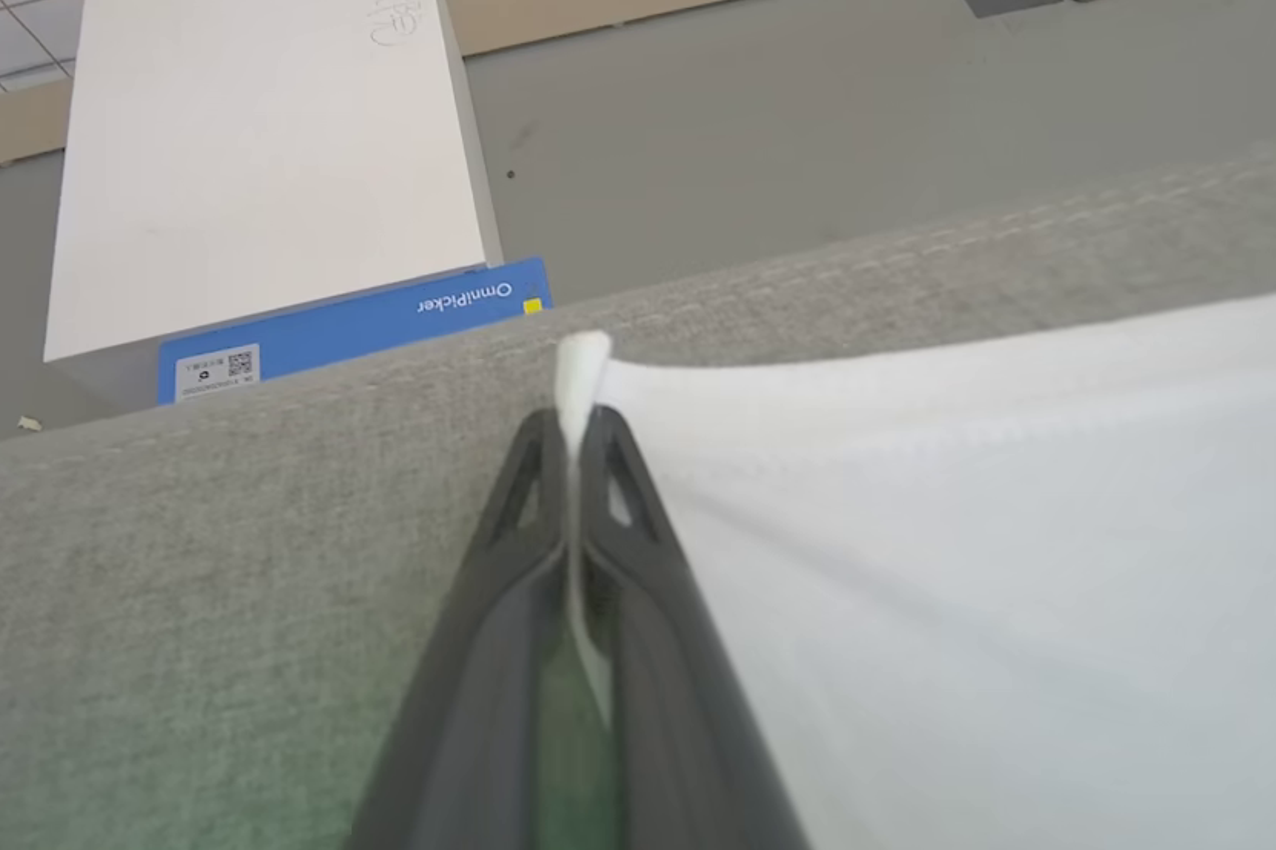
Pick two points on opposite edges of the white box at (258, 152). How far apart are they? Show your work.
Actual span ≈ 22.7 cm
Opposite edges: (62, 198), (469, 103)
Span in pixels = √((469 - 62)² + (198 - 103)²) = 418 px
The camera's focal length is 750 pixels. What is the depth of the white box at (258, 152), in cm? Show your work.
Depth = focal length × actual span / span in pixels = 750 × 22.7 / 418 = 40.7 cm
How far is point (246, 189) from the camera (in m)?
0.388
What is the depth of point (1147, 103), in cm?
52.7
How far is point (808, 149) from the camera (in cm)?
54.5
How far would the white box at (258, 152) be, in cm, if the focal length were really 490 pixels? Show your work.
Depth = focal length × actual span / span in pixels = 490 × 22.7 / 418 = 26.6 cm
